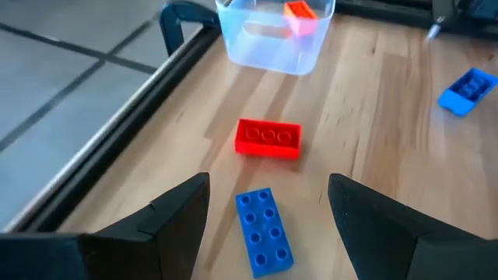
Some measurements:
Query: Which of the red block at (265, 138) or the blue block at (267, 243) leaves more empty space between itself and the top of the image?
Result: the blue block
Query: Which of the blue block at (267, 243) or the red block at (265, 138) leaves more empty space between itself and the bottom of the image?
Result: the red block
